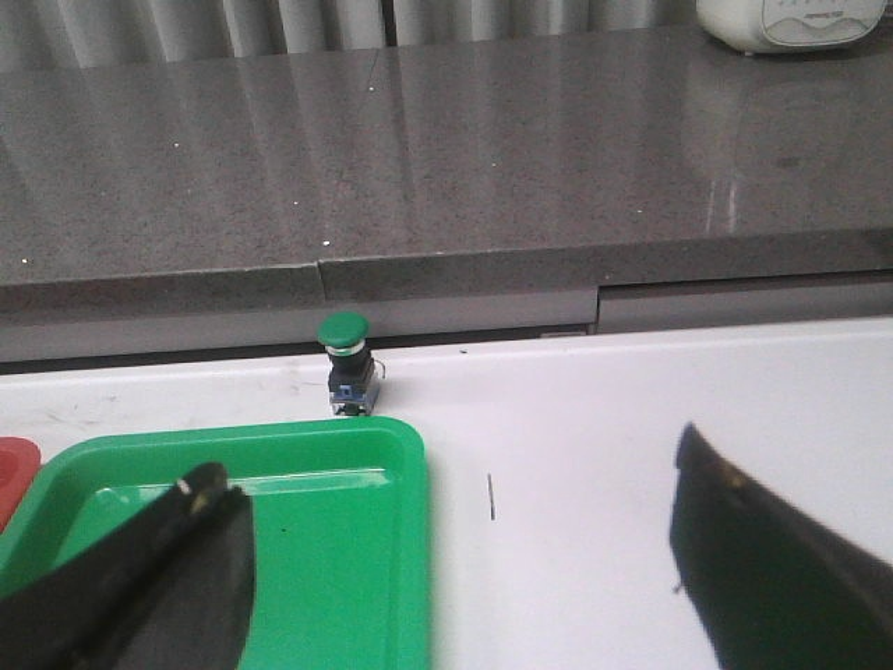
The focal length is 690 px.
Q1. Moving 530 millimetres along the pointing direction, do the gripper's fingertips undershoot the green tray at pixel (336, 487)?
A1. no

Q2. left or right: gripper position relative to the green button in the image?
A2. right

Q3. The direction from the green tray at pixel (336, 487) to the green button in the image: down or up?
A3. up

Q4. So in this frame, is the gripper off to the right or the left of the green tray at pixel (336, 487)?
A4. right

